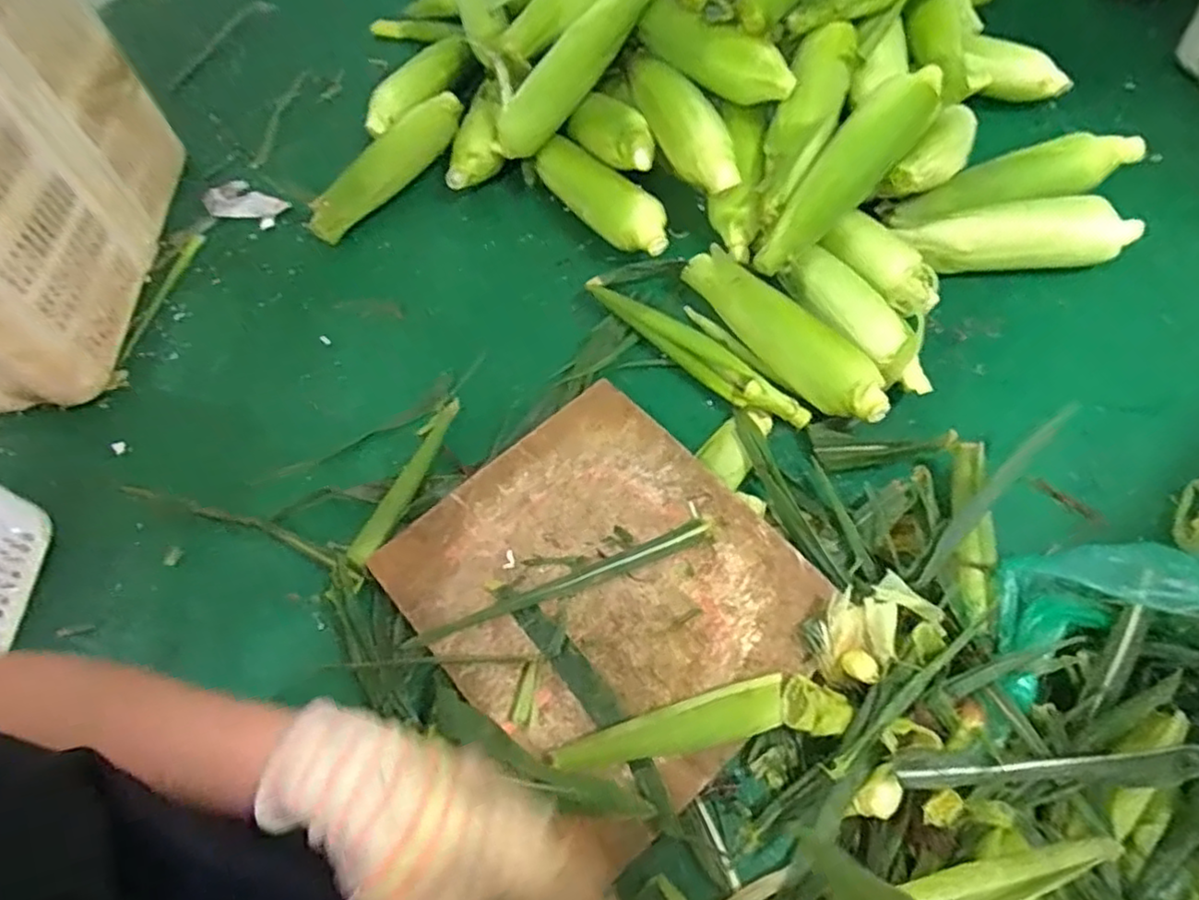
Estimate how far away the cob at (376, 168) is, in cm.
77.8
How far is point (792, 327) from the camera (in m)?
0.58
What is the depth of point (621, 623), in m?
0.52
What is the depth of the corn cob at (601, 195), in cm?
72.1
